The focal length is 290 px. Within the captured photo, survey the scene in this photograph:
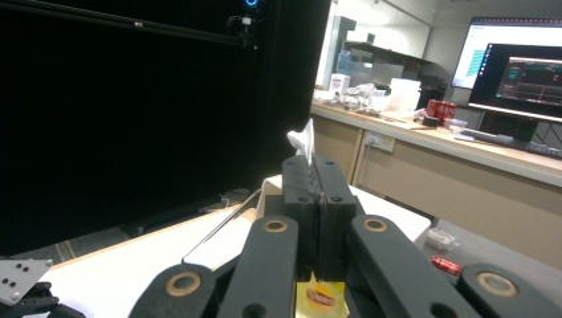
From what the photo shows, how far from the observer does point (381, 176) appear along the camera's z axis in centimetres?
162.0

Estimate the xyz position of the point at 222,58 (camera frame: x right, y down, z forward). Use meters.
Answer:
(-0.249, -0.425, 1.224)

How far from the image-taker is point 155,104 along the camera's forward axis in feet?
3.61

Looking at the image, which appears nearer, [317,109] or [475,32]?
[317,109]

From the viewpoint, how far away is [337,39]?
154.35 inches

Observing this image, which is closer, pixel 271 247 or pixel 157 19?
pixel 271 247

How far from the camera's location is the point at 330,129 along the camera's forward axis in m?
1.76

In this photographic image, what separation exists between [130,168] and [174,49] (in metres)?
0.49

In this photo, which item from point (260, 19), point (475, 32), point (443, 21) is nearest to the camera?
point (260, 19)

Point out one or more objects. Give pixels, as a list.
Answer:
- small packet (302, 141)

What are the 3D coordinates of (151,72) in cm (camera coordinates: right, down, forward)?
(-47.7, -32.1, 106.2)

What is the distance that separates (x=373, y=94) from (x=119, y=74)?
137.3cm

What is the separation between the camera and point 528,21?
295.3cm

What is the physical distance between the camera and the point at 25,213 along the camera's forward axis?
37.29 inches

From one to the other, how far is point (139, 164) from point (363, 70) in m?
3.60

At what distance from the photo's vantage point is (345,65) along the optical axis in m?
4.07

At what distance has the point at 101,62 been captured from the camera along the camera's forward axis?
3.138 ft

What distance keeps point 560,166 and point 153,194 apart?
1.67m
